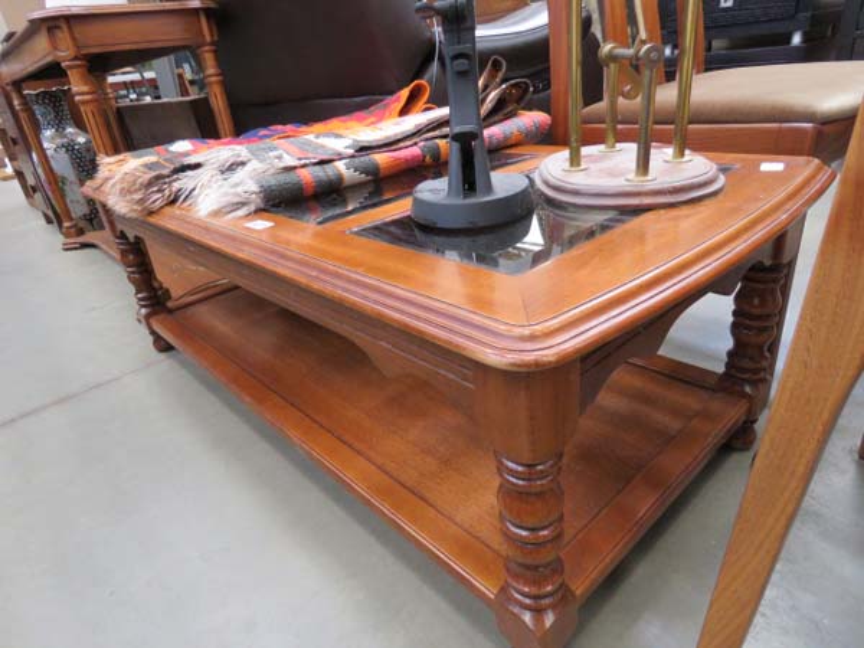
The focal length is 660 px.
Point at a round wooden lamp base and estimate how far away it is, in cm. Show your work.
Location: (621, 182)
Endpoints: (536, 179), (725, 179)
Span in pixels = 725 - 536 = 189 px
Actual span ≈ 25.9 cm
Depth = focal length * actual span / span in pixels = 660 * 25.9 / 189 = 90.4 cm
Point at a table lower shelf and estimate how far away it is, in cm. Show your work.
Location: (445, 439)
Endpoints: (151, 323), (678, 491)
Span in pixels = sqrt((678 - 151)^2 + (491 - 323)^2) = 553 px
Actual span ≈ 93.4 cm
Depth = focal length * actual span / span in pixels = 660 * 93.4 / 553 = 111.5 cm
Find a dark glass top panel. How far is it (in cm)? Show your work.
Location: (504, 239)
Endpoints: (352, 234), (729, 170)
Span in pixels = sqrt((729 - 352)^2 + (234 - 170)^2) = 382 px
Actual span ≈ 48.9 cm
Depth = focal length * actual span / span in pixels = 660 * 48.9 / 382 = 84.5 cm
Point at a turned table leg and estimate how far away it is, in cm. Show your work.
Location: (756, 340)
Endpoints: (739, 448), (768, 265)
Span in pixels = sqrt((768 - 739)^2 + (448 - 265)^2) = 185 px
Actual span ≈ 31.6 cm
Depth = focal length * actual span / span in pixels = 660 * 31.6 / 185 = 112.7 cm
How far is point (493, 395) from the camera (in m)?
0.678
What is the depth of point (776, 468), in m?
0.638
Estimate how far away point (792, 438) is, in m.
0.623
